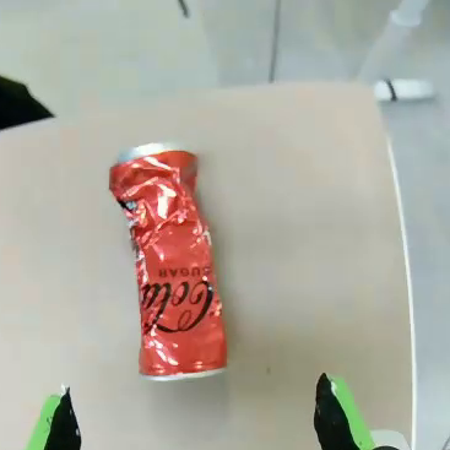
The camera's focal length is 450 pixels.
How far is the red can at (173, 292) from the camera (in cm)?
23.7
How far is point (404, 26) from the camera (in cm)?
71.2
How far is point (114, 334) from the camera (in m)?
0.282
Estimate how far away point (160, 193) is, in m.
0.233
